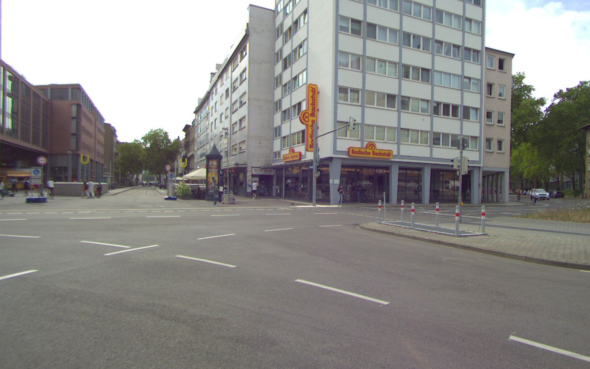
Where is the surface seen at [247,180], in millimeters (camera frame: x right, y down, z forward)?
(-5594, -388, 39481)

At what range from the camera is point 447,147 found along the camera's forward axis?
108ft

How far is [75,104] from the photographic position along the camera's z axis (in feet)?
220

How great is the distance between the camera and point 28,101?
5667 centimetres

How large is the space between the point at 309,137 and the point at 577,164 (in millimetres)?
72241

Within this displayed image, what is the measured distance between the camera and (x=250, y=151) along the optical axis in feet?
130

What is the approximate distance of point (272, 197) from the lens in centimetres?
3424

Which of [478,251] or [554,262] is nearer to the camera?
[554,262]

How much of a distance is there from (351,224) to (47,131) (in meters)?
74.9

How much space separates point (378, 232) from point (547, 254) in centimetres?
518

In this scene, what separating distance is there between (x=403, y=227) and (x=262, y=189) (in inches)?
1184

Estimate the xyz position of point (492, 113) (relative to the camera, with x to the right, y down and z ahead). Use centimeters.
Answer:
(2113, -732, 3595)

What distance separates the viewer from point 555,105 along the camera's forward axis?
67021 mm

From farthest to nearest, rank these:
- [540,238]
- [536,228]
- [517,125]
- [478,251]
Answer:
[517,125] → [536,228] → [540,238] → [478,251]

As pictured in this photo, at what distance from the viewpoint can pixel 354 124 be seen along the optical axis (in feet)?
94.2

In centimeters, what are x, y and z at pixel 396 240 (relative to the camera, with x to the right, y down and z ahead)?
(311, 166, 1034)

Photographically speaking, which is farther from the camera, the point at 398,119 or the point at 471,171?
the point at 471,171

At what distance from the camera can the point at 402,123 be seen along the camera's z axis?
30.5 metres

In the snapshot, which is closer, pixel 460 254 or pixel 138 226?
pixel 460 254

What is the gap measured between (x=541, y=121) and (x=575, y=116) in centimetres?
549

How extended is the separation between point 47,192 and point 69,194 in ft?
18.3

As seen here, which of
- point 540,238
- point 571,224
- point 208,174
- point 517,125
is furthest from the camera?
point 517,125

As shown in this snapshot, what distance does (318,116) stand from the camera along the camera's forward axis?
95.7 feet
